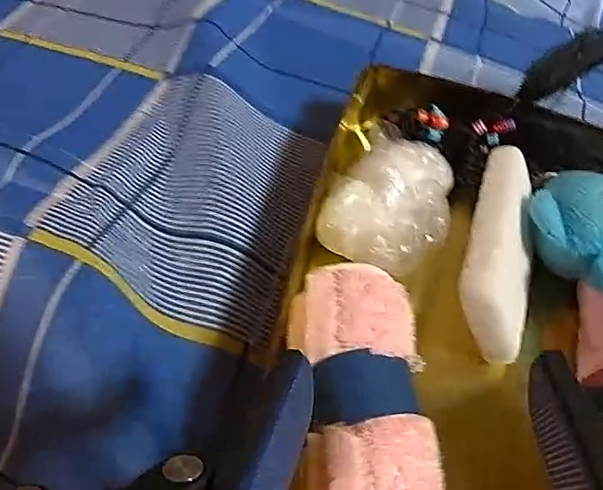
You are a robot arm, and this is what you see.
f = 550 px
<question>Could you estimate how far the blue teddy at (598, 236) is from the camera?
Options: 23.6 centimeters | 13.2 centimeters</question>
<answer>23.6 centimeters</answer>
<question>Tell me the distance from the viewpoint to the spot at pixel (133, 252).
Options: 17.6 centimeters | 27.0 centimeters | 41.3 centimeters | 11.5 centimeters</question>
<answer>27.0 centimeters</answer>
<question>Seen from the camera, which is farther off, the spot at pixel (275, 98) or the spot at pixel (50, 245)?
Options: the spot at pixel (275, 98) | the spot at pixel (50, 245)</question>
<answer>the spot at pixel (275, 98)</answer>
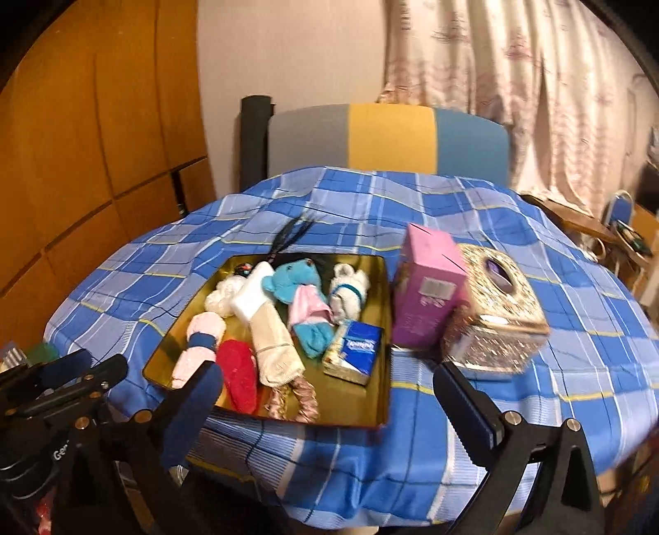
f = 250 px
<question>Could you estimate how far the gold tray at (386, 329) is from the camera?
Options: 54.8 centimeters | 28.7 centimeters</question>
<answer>28.7 centimeters</answer>
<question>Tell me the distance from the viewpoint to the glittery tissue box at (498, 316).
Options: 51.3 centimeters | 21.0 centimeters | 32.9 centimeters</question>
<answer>21.0 centimeters</answer>
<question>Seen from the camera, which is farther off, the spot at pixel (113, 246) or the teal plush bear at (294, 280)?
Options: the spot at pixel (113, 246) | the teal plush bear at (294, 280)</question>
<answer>the spot at pixel (113, 246)</answer>
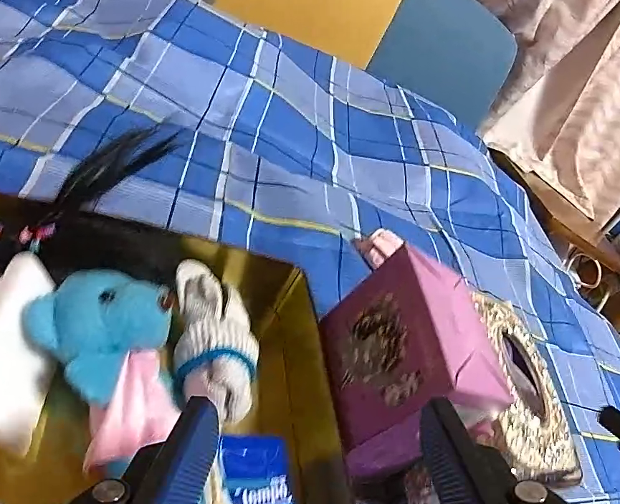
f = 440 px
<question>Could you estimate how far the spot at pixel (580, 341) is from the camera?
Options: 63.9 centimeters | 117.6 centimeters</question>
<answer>63.9 centimeters</answer>
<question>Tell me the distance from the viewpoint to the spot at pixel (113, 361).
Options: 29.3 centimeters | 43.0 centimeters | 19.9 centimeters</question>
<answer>19.9 centimeters</answer>
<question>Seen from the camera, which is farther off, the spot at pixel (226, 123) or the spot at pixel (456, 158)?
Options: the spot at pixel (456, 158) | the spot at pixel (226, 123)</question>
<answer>the spot at pixel (456, 158)</answer>
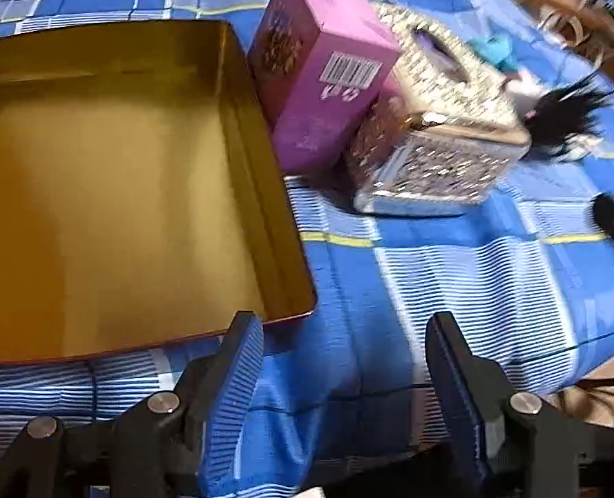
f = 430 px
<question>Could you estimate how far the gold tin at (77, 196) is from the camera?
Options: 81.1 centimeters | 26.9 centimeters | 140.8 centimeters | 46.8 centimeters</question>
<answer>26.9 centimeters</answer>
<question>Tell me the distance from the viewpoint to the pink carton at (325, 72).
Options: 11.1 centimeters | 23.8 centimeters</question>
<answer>23.8 centimeters</answer>
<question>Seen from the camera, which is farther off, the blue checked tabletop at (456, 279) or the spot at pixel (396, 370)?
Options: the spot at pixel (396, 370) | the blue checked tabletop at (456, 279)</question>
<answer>the blue checked tabletop at (456, 279)</answer>
